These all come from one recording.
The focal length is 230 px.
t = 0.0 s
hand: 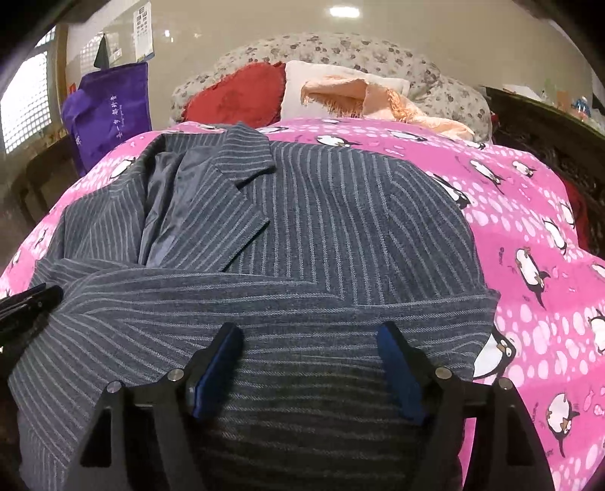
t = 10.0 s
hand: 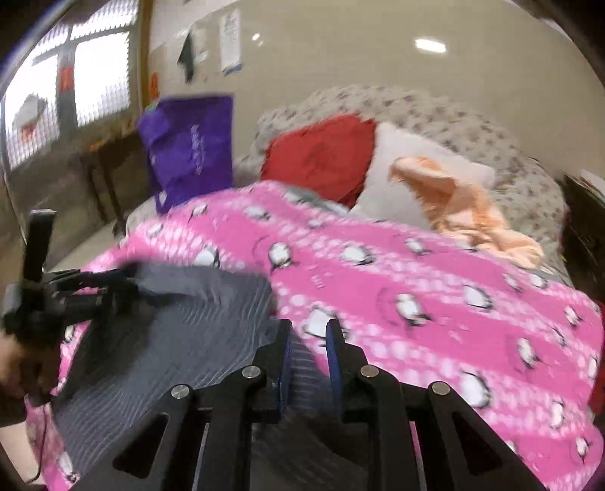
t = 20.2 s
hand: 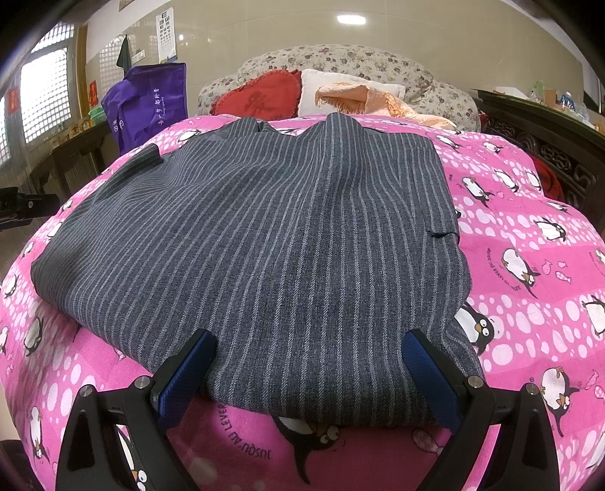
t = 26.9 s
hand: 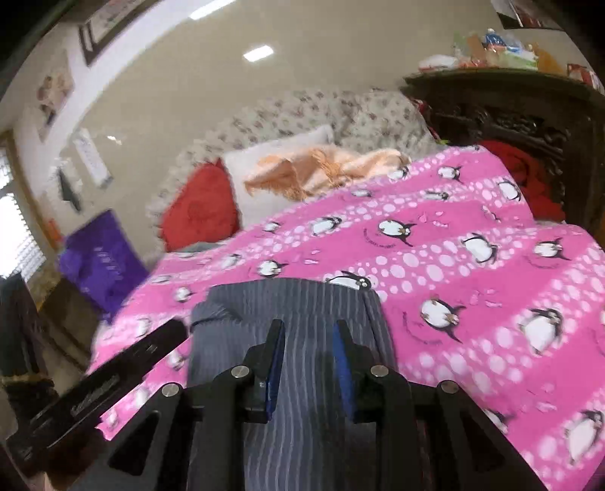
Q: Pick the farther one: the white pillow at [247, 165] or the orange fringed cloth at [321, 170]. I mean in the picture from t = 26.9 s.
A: The white pillow.
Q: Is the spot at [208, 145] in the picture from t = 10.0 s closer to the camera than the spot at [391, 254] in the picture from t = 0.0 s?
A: No.
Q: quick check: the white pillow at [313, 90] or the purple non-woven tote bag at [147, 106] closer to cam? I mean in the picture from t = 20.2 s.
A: The purple non-woven tote bag.
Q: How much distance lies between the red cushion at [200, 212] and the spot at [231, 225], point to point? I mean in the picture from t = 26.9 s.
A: 13.8 cm.
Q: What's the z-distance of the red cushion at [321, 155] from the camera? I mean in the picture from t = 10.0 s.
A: 67.9 cm.
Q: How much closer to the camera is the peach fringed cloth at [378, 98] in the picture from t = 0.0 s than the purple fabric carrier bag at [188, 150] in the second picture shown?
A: 8.0 cm.
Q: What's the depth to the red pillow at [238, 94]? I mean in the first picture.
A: 59.6 cm.
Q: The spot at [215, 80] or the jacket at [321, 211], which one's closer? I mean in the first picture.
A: The jacket at [321, 211].
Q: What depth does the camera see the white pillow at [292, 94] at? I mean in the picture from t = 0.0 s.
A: 57.1 cm.
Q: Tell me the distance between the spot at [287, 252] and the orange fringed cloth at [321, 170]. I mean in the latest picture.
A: 36.8 cm.
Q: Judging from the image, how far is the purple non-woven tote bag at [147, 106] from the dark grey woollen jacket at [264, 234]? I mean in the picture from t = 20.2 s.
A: 79.3 cm.
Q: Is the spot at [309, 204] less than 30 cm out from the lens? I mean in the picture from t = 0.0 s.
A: Yes.
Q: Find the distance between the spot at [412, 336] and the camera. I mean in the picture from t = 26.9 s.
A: 22.0 cm.
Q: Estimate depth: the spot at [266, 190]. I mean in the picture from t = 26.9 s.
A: 70.4 cm.
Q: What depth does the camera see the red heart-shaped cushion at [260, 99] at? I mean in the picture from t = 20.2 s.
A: 73.5 cm.
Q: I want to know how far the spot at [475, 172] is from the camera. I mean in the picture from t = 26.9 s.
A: 33.6 cm.
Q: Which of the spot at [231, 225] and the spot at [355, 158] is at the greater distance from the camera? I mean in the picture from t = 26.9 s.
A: The spot at [231, 225].
